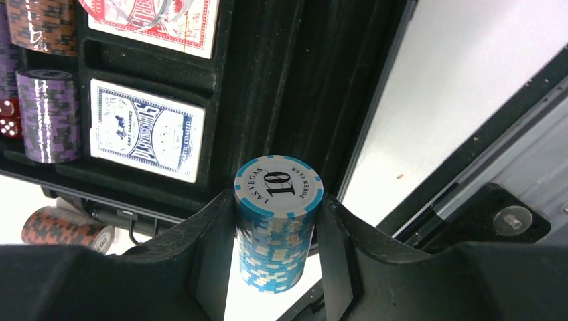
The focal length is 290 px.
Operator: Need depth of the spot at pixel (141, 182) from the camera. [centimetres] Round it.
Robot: 24
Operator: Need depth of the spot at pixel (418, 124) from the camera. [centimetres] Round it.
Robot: 23
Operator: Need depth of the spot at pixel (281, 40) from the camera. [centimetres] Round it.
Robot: 20
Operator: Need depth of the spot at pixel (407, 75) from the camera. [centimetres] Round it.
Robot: 21
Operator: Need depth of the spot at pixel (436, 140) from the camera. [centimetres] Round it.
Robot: 23
